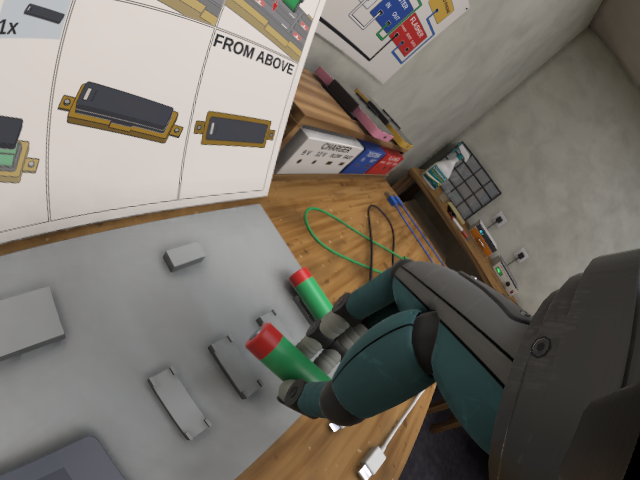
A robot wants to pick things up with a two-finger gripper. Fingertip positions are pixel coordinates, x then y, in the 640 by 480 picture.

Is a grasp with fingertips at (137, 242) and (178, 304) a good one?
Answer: No

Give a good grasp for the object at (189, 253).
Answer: [[171, 237], [196, 280]]

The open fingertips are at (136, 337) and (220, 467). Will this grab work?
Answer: Yes

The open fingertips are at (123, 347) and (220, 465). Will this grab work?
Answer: Yes

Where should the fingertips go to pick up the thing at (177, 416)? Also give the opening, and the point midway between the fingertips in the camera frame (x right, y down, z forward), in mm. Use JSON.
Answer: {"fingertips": [[134, 340], [225, 460]], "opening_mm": 85, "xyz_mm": [-79, 91, 128]}

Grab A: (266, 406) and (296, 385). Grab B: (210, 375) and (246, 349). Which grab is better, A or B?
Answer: B

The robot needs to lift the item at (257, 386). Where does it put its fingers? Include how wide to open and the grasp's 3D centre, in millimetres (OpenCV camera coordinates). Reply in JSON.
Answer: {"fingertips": [[210, 382], [253, 354]], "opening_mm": 40, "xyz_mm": [-55, 82, 167]}

